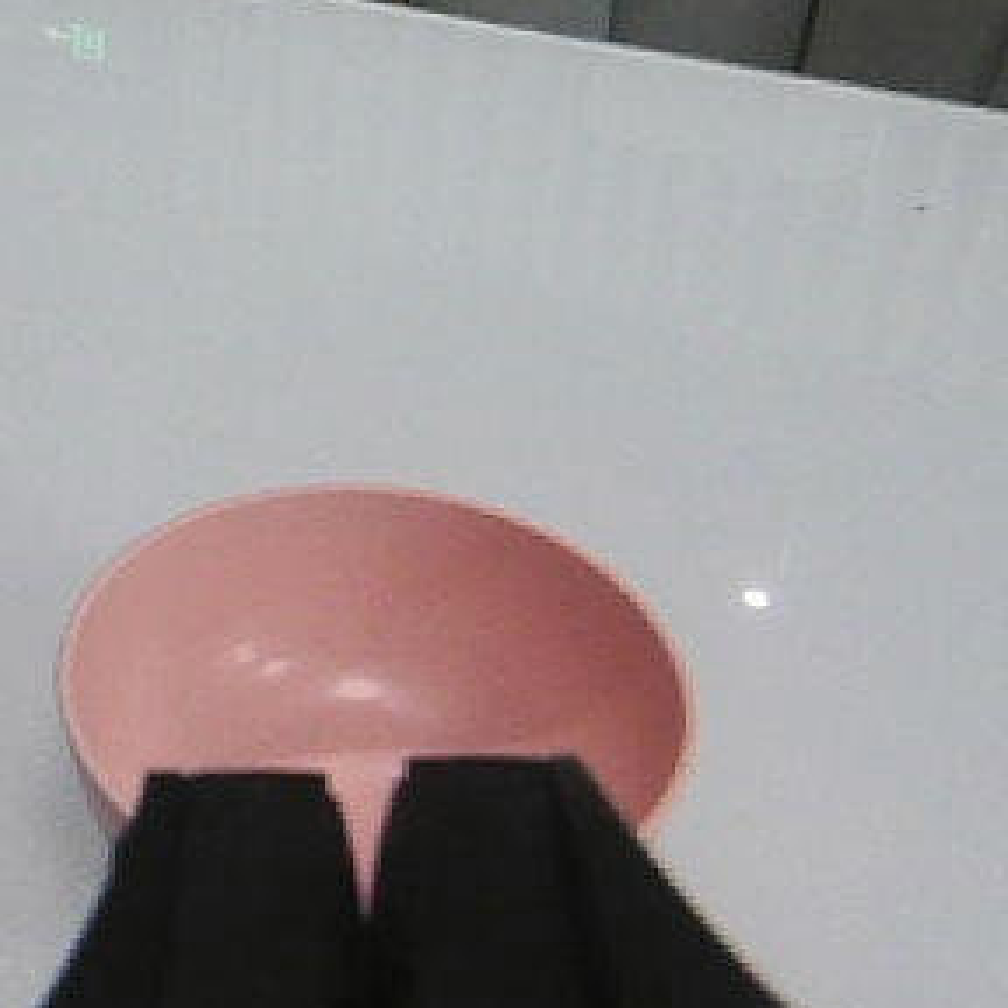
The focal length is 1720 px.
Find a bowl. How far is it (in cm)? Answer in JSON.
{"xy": [341, 631], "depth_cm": 42.6}
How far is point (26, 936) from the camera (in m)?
0.374
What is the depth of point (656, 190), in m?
0.722
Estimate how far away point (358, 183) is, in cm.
70.8
